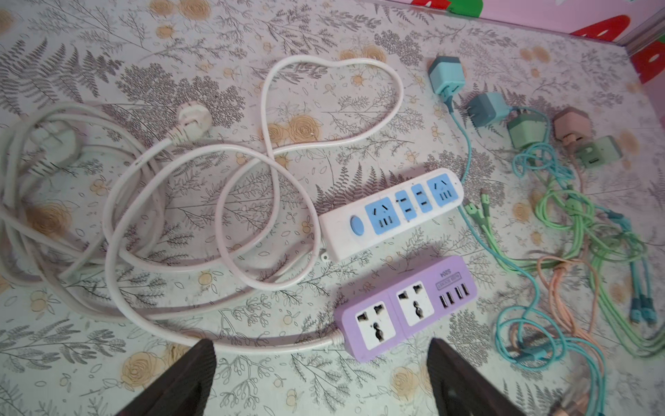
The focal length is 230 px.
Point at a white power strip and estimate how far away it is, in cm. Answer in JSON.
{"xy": [390, 212], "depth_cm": 26.8}
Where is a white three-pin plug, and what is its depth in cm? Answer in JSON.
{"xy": [191, 120], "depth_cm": 24.3}
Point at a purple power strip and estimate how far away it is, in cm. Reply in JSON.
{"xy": [406, 306], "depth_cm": 24.2}
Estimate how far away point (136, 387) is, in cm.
20.8
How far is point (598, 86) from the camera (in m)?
0.458
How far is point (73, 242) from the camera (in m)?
0.225
